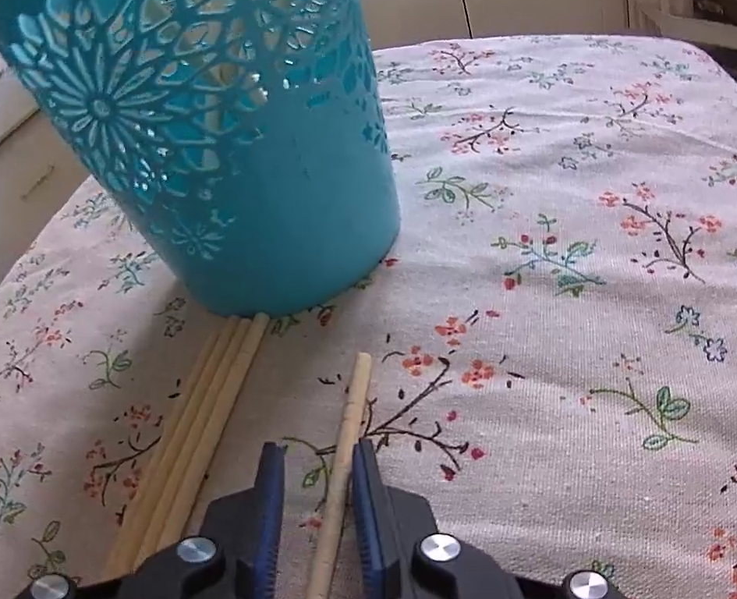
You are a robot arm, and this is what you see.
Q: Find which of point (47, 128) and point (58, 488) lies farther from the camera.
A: point (47, 128)
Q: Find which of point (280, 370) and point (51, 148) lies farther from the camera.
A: point (51, 148)
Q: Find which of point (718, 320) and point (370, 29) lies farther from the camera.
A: point (370, 29)
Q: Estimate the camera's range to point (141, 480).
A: 13.4 cm
